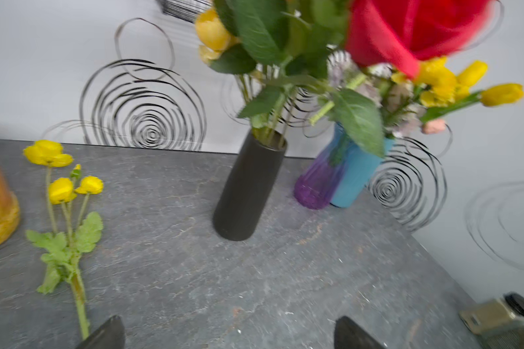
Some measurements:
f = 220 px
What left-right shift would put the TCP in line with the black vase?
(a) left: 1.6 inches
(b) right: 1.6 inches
b
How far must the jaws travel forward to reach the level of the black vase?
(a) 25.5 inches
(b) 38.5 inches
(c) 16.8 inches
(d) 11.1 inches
d
